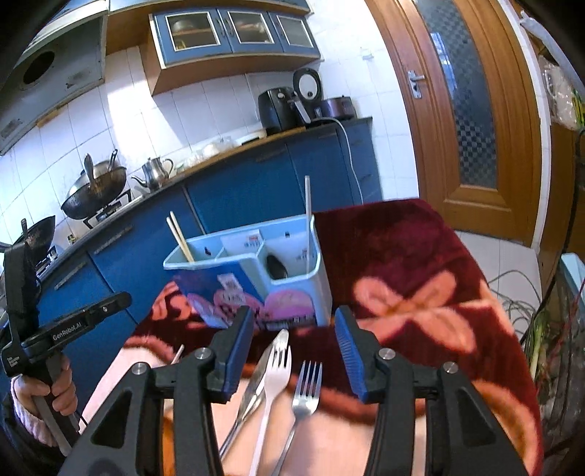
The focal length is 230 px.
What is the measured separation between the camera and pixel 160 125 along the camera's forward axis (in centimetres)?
89.5

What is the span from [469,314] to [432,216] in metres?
0.233

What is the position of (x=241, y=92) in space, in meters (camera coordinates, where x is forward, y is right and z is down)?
(1.141, -0.330, -1.037)

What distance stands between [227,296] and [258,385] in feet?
0.329

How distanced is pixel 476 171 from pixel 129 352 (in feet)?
5.382

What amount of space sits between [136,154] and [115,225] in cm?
61.0

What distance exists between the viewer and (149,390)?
0.056 metres

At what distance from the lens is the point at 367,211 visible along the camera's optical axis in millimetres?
459

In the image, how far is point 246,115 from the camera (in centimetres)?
121.2

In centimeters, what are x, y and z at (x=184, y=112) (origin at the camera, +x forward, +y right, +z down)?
(96.0, -60.8, -78.8)

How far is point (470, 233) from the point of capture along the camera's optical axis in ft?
3.705

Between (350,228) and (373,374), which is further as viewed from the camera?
(350,228)

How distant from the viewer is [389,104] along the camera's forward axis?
1.084 meters

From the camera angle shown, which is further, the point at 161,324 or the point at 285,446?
the point at 161,324

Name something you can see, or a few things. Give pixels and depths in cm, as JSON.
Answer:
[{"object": "black spoon", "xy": [276, 266], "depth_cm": 26.6}, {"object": "white plastic fork", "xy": [272, 385], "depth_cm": 19.2}, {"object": "dark red blanket", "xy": [421, 256], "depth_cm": 28.4}, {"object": "knife", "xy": [256, 377], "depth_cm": 20.2}, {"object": "steel fork", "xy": [305, 392], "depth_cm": 17.8}, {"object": "white stick", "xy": [308, 216], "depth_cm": 22.9}]

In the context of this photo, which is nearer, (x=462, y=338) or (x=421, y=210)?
(x=462, y=338)

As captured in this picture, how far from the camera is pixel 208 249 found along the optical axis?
294mm

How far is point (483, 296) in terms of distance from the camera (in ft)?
0.659
